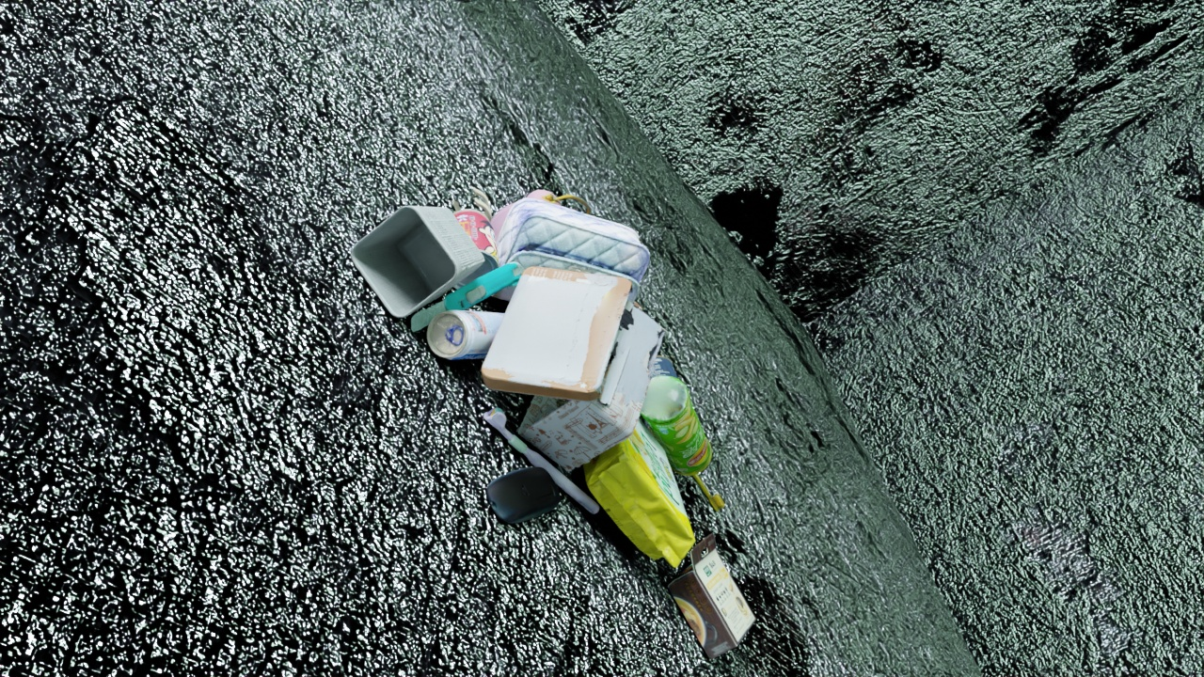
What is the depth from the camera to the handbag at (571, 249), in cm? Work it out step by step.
Edge pixels: (491, 223), (648, 266)
True size parallel to the image plane ≈ 21.1 cm
Size in the image = √((648 - 491)² + (266 - 223)²) = 163 px
Focal length ≈ 860 px
Distance = focal length · true size / size in the image = 860 · 21.1 / 163 = 111.3 cm
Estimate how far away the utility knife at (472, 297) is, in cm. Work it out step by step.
Edge pixels: (410, 325), (520, 268)
True size parallel to the image plane ≈ 14.2 cm
Size in the image = √((520 - 410)² + (325 - 268)²) = 124 px
Distance = focal length · true size / size in the image = 860 · 14.2 / 124 = 98.5 cm
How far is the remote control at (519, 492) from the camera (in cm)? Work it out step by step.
Edge pixels: (491, 509), (554, 482)
True size parallel to the image plane ≈ 7.0 cm
Size in the image = √((554 - 491)² + (509 - 482)²) = 69 px
Distance = focal length · true size / size in the image = 860 · 7.0 / 69 = 87.2 cm
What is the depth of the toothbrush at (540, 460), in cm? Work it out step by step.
Edge pixels: (488, 411), (596, 513)
True size parallel to the image plane ≈ 16.7 cm
Size in the image = √((596 - 488)² + (513 - 411)²) = 149 px
Distance = focal length · true size / size in the image = 860 · 16.7 / 149 = 96.4 cm
